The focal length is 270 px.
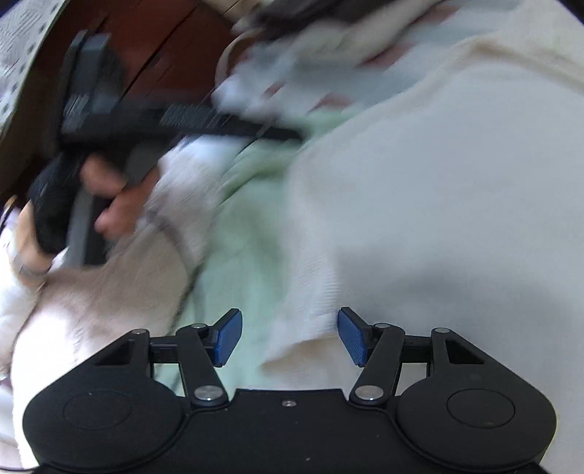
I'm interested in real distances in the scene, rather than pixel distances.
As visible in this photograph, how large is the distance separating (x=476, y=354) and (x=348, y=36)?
1.138ft

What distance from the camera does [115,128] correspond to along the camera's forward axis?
0.402 ft

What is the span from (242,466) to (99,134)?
6.67 inches

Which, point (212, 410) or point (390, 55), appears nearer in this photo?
point (212, 410)

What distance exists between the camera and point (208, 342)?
90 millimetres

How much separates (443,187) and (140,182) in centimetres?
20.3

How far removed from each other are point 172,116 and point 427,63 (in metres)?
0.259

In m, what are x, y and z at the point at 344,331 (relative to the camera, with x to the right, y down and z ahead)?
(0.026, 0.035, 0.114)

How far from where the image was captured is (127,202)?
6.60 inches

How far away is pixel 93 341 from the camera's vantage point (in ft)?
0.763

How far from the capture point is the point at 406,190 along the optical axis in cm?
16.0

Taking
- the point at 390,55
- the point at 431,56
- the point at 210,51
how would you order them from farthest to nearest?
1. the point at 210,51
2. the point at 390,55
3. the point at 431,56

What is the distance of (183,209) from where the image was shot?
0.299 metres

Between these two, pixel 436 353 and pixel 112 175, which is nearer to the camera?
pixel 436 353

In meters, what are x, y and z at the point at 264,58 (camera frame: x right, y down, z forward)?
(-0.046, -0.415, 0.472)

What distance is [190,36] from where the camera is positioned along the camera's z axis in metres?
0.489

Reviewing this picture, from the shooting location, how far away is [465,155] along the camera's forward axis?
0.455 ft
